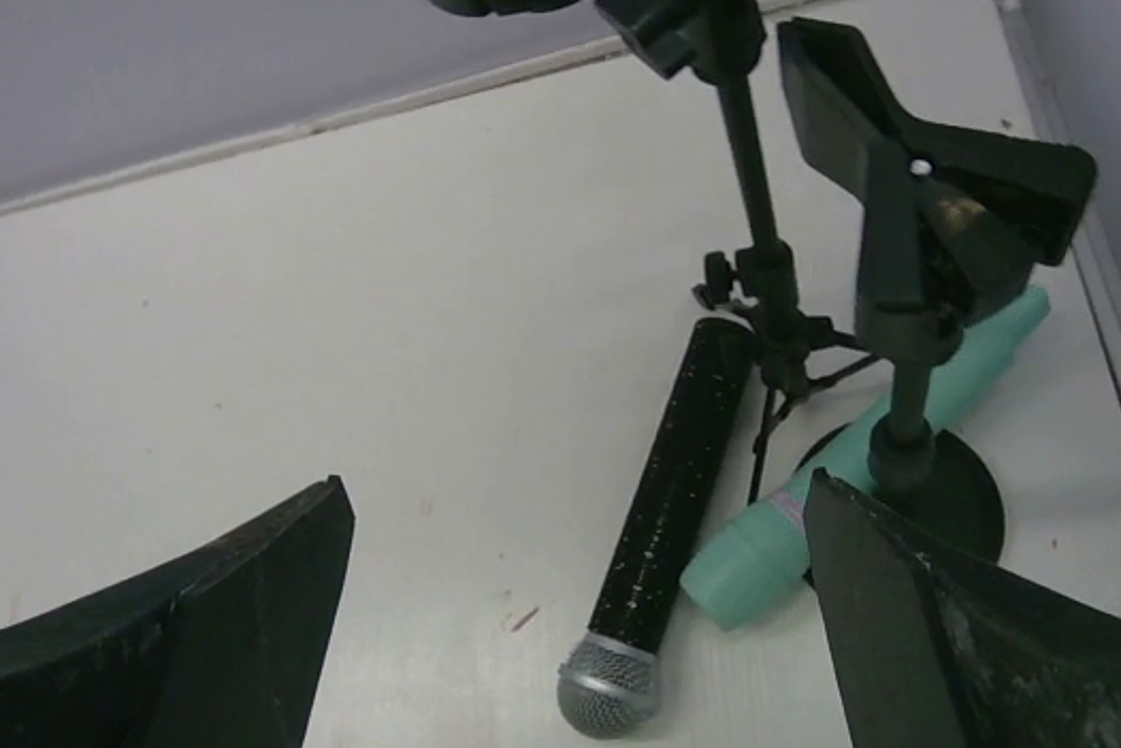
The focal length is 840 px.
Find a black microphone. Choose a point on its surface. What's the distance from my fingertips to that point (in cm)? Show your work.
Where the fingertips would meet: at (576, 497), depth ≈ 14.9 cm
Black microphone: at (608, 678), depth ≈ 40.6 cm
Forward = object depth - fingertip depth = 40.6 - 14.9 = 25.7 cm
Right of the fingertips ≈ 0.5 cm
Down from the fingertips ≈ 12.2 cm
Straight-line distance = √(forward² + right² + down²) = √(25.7² + 0.5² + 12.2²) = 28.5 cm
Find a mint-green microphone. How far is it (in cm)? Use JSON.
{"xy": [755, 561], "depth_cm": 40.0}
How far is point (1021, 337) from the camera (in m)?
0.419
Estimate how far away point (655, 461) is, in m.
0.455
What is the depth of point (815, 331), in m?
0.391
